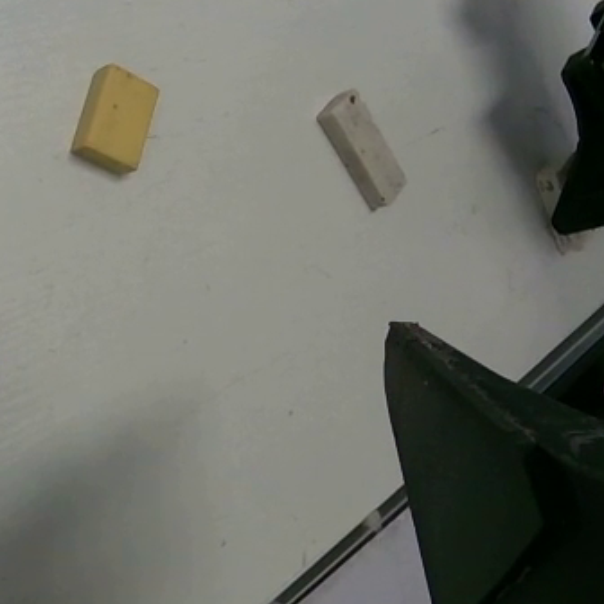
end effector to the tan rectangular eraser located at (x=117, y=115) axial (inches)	4.4
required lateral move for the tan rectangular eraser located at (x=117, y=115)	left
